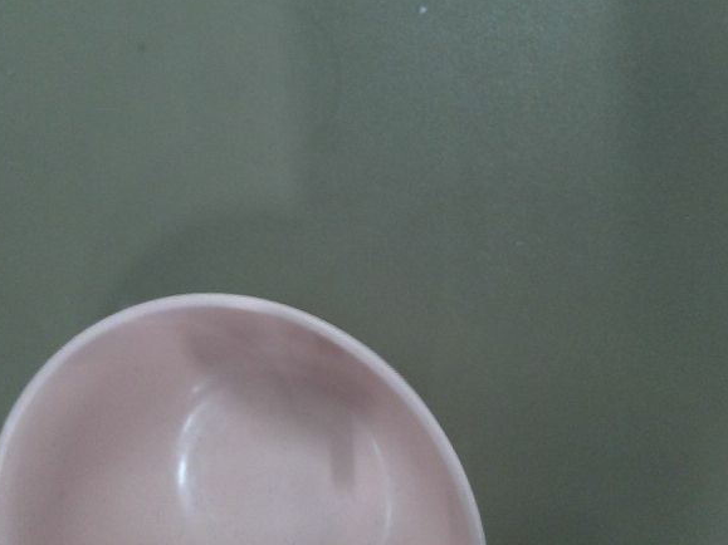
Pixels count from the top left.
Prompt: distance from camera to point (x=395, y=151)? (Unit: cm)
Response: Roughly 19.4 centimeters from the viewpoint.

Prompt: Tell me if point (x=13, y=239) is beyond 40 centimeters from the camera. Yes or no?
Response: No

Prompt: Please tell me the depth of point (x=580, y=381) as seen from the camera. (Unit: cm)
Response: Around 18.4 centimeters.

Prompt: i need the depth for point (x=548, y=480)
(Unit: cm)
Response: That's 18.6 centimeters.

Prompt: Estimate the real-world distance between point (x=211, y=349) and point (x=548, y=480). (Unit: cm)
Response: Just about 11.5 centimeters.

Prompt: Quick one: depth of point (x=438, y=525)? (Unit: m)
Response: Maybe 0.177 meters.

